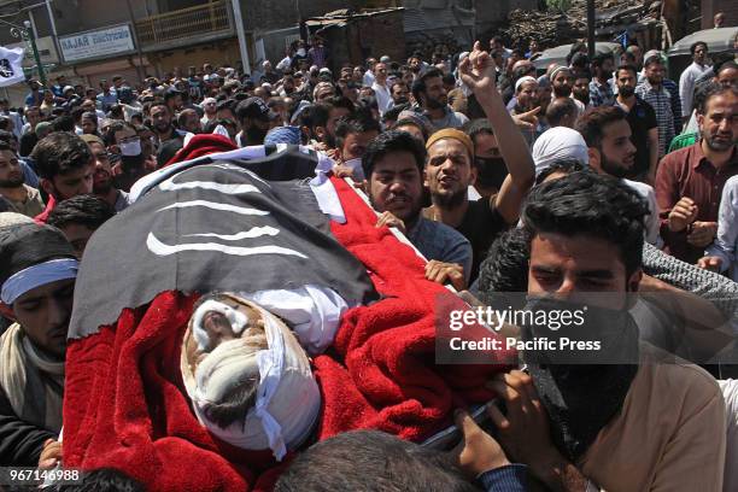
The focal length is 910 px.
Prompt: For the white head wrap at x=273, y=392, is its width over 0.4 feet?
A: No B: Yes
Response: B: Yes

Prompt: Is the white cap at x=558, y=147 or is the white head wrap at x=273, y=392 the farther one from the camera?
A: the white head wrap B: the white cap
Response: B: the white cap

